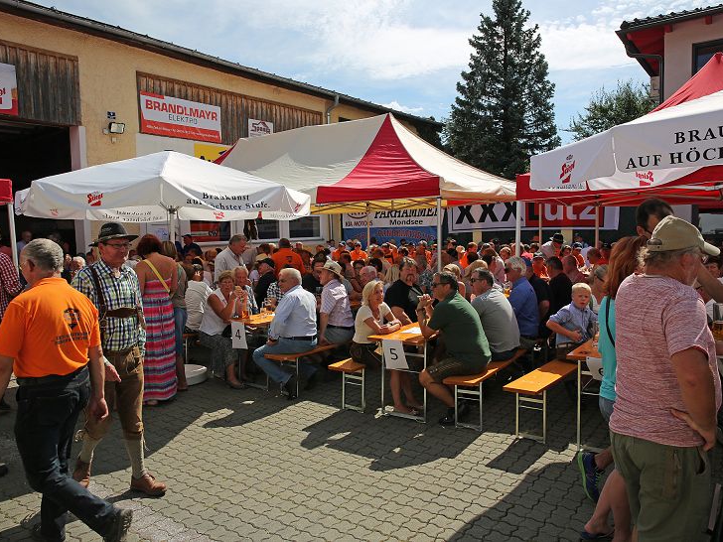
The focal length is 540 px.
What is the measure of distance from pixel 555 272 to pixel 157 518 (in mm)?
5236

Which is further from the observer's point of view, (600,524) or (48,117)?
(48,117)

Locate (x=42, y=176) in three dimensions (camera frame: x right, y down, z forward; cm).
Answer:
(-909, -270, 1552)

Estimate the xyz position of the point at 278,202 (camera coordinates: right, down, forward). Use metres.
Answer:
(-1.01, -0.84, 6.61)

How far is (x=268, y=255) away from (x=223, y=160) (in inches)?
109

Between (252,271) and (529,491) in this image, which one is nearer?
(529,491)

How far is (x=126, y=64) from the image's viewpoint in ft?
44.1

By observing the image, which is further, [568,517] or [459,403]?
[459,403]

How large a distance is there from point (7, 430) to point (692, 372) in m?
5.86

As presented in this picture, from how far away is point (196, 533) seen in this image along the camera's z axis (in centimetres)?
343

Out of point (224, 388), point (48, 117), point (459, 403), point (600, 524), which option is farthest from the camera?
point (48, 117)

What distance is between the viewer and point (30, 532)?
11.4 feet

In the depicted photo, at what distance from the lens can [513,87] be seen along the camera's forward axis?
1026 inches

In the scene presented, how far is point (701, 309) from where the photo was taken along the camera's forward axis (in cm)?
213

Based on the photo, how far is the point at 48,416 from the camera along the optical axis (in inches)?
118

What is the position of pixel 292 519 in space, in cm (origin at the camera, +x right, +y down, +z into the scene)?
(-46, 164, 358)

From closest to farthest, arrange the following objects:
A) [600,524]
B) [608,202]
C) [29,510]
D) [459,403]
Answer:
[600,524]
[29,510]
[459,403]
[608,202]

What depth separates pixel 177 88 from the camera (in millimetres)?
14703

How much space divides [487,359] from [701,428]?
3.12 meters

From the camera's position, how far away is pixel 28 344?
2.96 meters

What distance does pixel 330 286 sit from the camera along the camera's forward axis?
6.69 m

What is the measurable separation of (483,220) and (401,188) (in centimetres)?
665

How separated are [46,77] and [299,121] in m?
8.09
